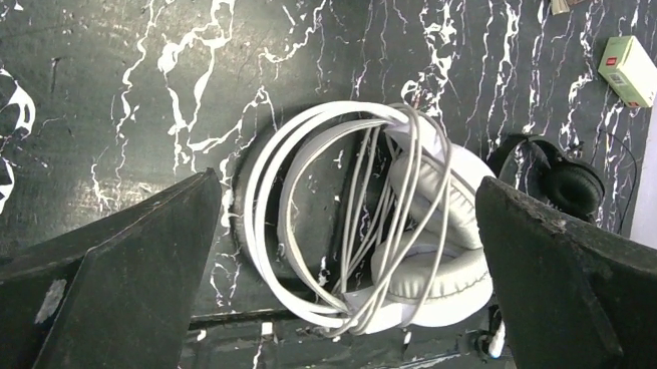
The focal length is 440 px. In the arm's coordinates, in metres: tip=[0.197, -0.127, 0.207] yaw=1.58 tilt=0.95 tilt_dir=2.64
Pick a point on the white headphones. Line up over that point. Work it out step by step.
White headphones: at (428, 261)
Spot straight below the gripper: (193, 136)
Offset right in the image ~ 0.167 m
Offset up in the image ~ -0.107 m
Image right, in the arm's axes = (cos(yaw), sin(yaw)) = (cos(1.58), sin(1.58)) = (-0.009, 1.000)
Image up, in the arm's axes = (-sin(yaw), cos(yaw)) = (-1.000, -0.009)
Move = offset right * image right + offset up * image up = 0.167 * (-0.009, 1.000) + (-0.107) * (-1.000, -0.009) = (0.105, 0.168) m
Goal = tip + move = (0.197, -0.127) + (0.105, 0.168) = (0.302, 0.041) m
Distance to move = sqrt(0.105**2 + 0.168**2) = 0.198 m
Lined up before moving (within 0.02 m)? 0.198 >= 0.02, so no
